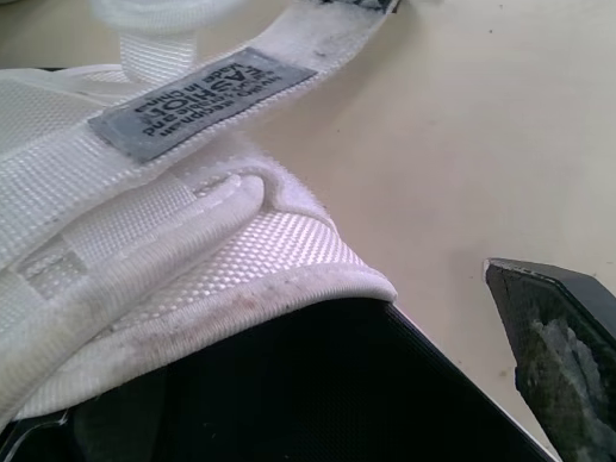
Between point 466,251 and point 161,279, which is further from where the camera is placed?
point 466,251

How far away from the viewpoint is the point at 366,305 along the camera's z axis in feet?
0.287

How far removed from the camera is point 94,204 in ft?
0.221

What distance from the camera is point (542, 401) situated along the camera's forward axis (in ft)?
0.255

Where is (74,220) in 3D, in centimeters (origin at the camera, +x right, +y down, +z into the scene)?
(-3.4, -0.1, 6.6)

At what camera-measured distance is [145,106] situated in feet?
0.271

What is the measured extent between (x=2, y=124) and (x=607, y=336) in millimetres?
105

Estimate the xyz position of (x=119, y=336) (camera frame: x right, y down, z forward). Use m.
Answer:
(-0.025, 0.014, 0.061)

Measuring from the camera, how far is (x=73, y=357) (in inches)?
2.32

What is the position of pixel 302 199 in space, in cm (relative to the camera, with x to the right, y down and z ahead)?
(-0.1, -0.6, 8.6)

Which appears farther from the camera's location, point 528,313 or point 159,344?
point 528,313

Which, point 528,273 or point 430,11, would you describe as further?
point 430,11

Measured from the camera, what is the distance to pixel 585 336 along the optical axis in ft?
0.221

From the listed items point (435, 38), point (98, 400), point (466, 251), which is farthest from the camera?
point (435, 38)

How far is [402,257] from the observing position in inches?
4.79

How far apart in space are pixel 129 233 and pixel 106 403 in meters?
0.024

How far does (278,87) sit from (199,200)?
1.25 inches

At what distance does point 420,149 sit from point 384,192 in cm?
1.8

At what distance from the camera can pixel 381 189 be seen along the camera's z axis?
13.2 cm

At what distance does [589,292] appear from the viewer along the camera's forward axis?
0.238 ft

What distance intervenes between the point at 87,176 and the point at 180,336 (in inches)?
1.15

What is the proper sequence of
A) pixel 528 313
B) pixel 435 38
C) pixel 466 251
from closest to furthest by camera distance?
1. pixel 528 313
2. pixel 466 251
3. pixel 435 38

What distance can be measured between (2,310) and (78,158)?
2.6cm
